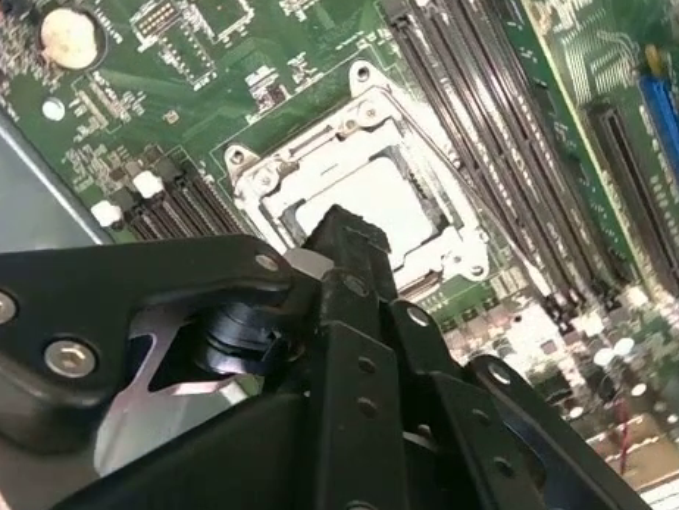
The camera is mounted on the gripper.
Between the point at (50, 469) and the cpu near (359, 197), the distance is 17.2 cm.
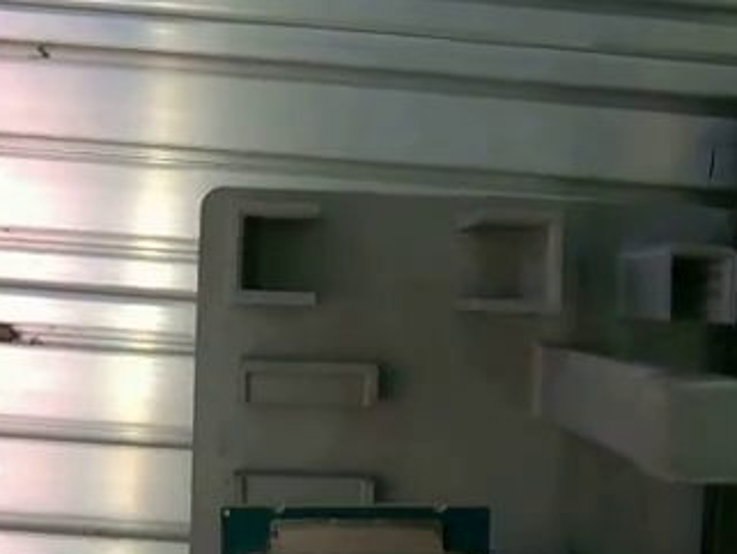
Between the grey tray near (377, 302) and the point at (451, 74), the distance is 10.2 cm.
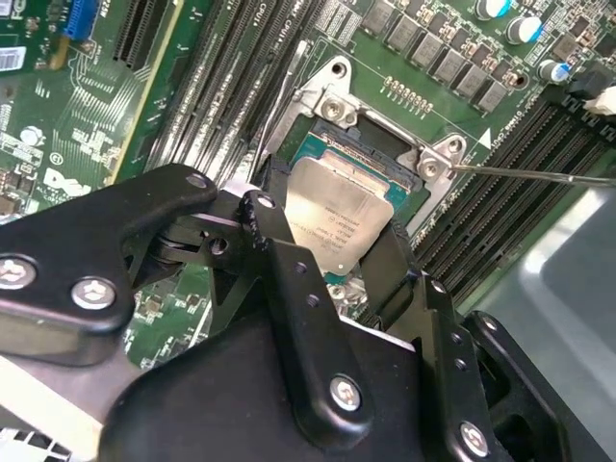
Between the cpu near (337, 217) and the socket near (375, 161), the distance is 2.8 cm.
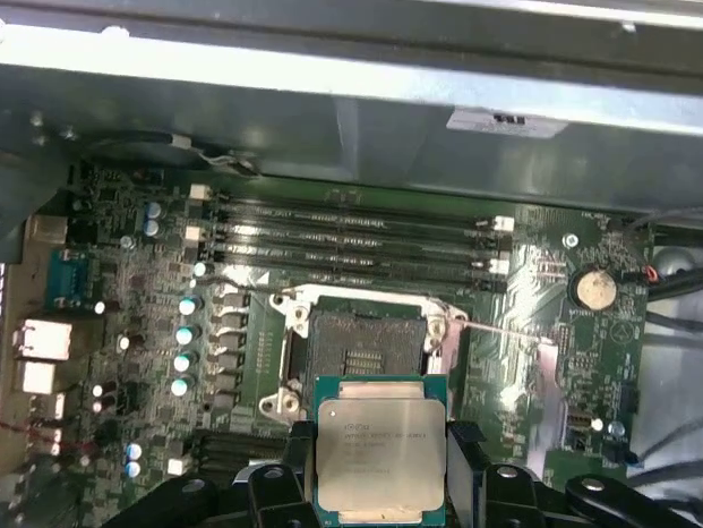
Between the coin battery near (594, 289) and the cpu near (380, 452), the distance is 14.6 cm.
